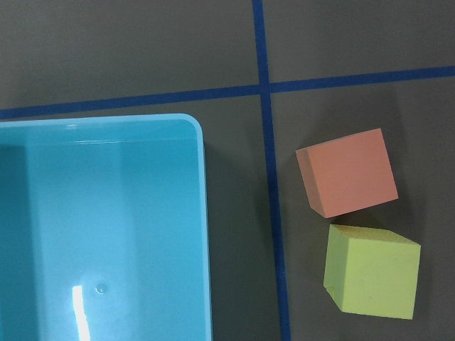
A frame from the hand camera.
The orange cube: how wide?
7.6 cm.

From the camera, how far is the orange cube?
27.2 cm.

